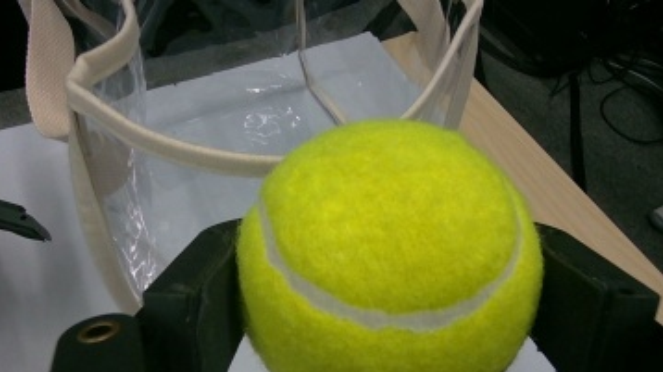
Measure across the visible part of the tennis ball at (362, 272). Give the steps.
Actual size ≈ 5.9 cm
Edge pixels: (239, 272), (541, 272)
Size in the image = 541 − 239 = 302 px
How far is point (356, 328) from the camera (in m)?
0.066
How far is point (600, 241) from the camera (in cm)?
40.0
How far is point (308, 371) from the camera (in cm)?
7.1
